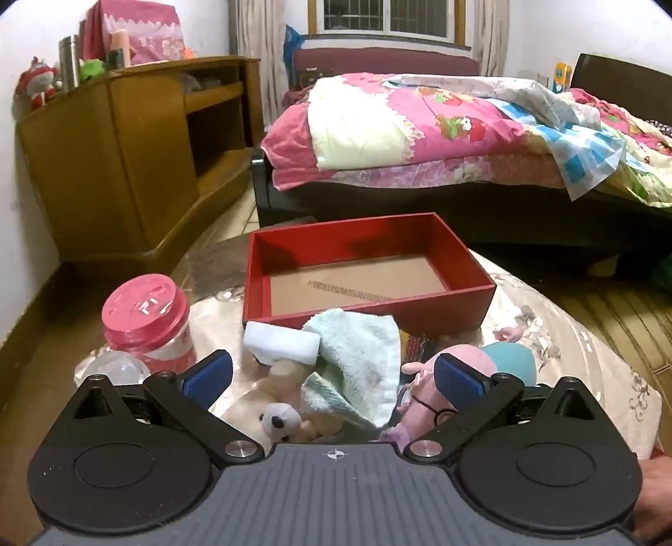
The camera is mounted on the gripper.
- How far is point (222, 284) away from point (233, 141), in cm? No need to be exact.
- Around 136 centimeters.
- How distant is point (169, 85) from point (335, 191), in cm? No need to be exact.
- Just about 68 centimeters.
- point (169, 85) further than 40 centimeters from cam
Return a boolean.
- True
- Length of the straight line joining point (435, 163) and point (156, 112), in cm? No need to be exact.
- approx 77 centimeters
- Camera distance of point (233, 141), in cm? No need to be exact.
- 150 centimeters or so.
